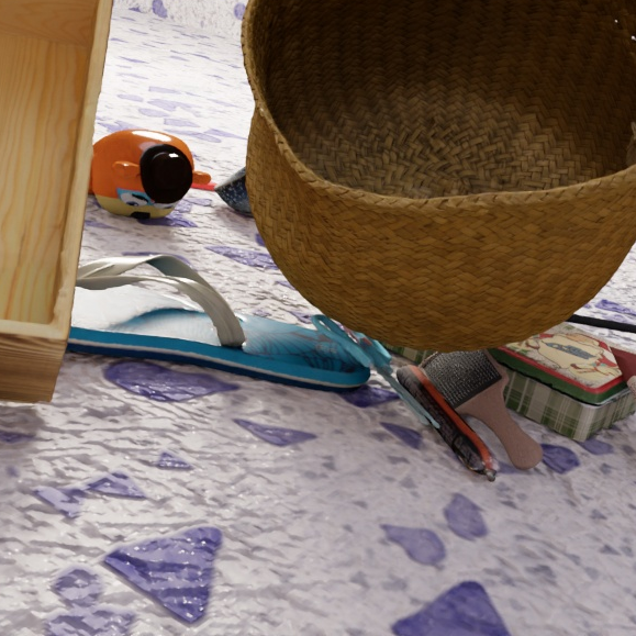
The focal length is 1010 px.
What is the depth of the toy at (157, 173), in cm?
99.0
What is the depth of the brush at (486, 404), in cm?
69.2
